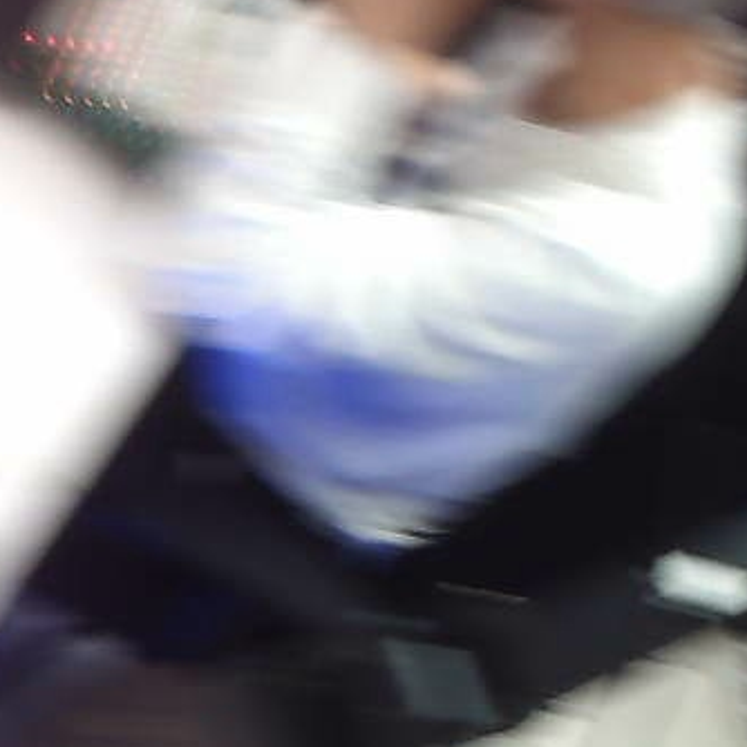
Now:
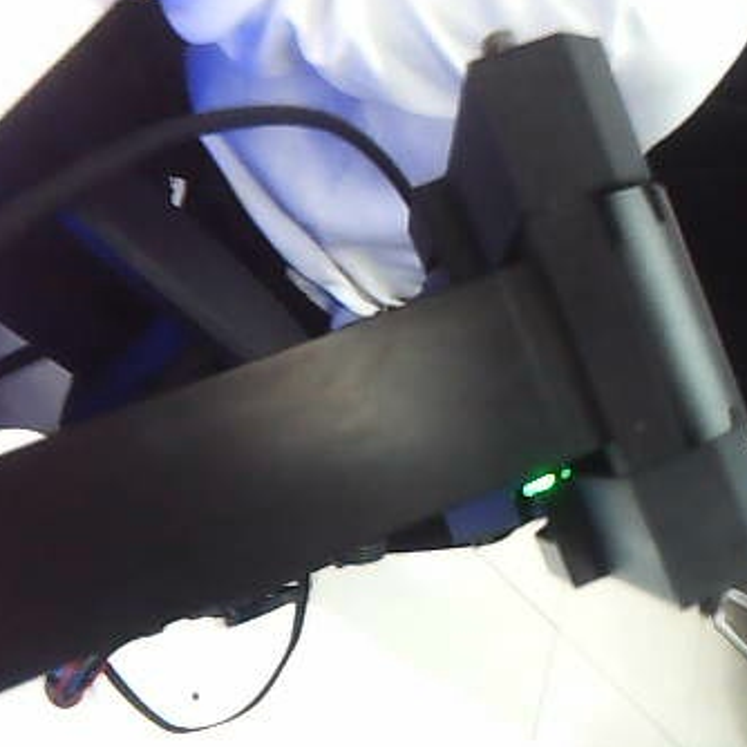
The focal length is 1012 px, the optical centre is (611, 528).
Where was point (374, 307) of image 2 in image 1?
[388, 532]
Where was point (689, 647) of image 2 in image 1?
out of view
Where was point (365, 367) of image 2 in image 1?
moved
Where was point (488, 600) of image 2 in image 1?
out of view
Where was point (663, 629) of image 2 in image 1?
out of view
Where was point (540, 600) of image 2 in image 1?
out of view
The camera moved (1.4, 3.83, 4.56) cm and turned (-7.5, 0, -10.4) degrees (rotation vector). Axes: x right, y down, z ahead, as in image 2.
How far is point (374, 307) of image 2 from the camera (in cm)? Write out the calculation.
Same point in image 1: (388, 532)
Lens distortion: small
Without the rotation = (388, 532) rotated by (7.5, 0, 10.4) degrees = (401, 359)
Parallax in y = 359 - 307 = 52 px
Pixels from centre = 359 - 528 = -169 px
Depth = (focal length * move down - pixels from centre * move ahead) / parallax = (1012 * 3.83 - (-169) * 4.56) / 52 = (3875.96 - (-770.64)) / 52 = 4646.6 / 52 = 89.4 cm
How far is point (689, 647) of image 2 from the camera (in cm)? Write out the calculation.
Same point in image 1: out of view, so can't triangulate
Depth by eye: about 240.1 cm
